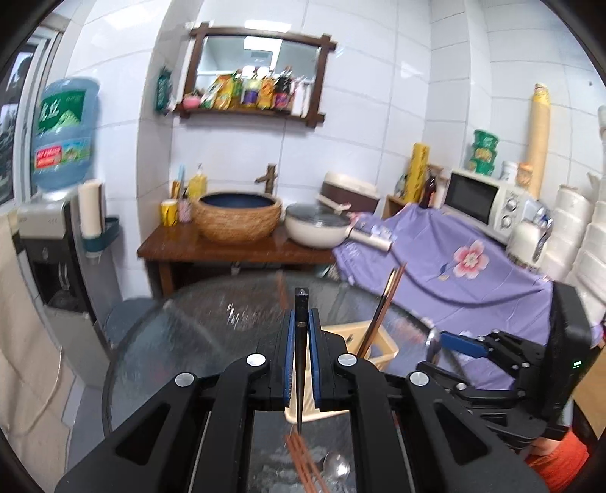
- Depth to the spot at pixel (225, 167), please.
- 110.0 cm
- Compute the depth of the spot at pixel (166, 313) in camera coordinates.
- 48.2 cm
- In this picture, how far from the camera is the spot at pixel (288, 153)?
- 114.4 cm
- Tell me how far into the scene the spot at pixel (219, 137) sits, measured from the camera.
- 102.3 cm
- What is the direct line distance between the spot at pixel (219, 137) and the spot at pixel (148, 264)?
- 70.5 cm
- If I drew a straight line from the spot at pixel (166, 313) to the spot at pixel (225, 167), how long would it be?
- 86.0 cm
